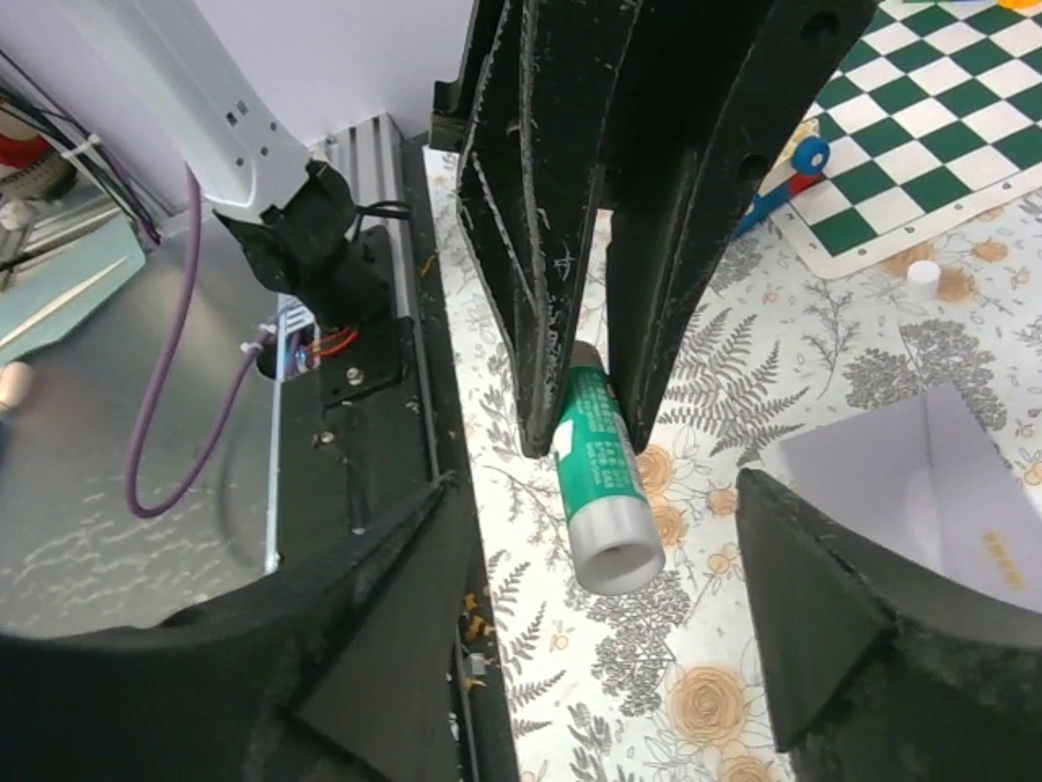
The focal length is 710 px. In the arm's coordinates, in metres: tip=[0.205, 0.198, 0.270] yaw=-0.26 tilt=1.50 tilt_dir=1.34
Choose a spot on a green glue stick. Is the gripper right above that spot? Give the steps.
Green glue stick: at (616, 541)
Going straight down, the gripper lands at: (607, 494)
Offset right in the picture ≈ 0.002 m
Offset up in the picture ≈ -0.012 m
Picture right, in the arm's axes = (cos(yaw), sin(yaw)) = (cos(-0.26), sin(-0.26)) = (0.966, -0.257)
Picture up, in the arm's axes = (-sin(yaw), cos(yaw)) = (0.257, 0.966)
Move = offset right * picture right + offset up * picture up = 0.002 * (0.966, -0.257) + (-0.012) * (0.257, 0.966) = (-0.001, -0.012) m
New position = tip + move = (0.205, 0.198) + (-0.001, -0.012) = (0.204, 0.186) m
Distance to move = sqrt((-0.001)^2 + (-0.012)^2) = 0.012 m
Lined up (within 0.02 m)? 0.012 < 0.02, so yes
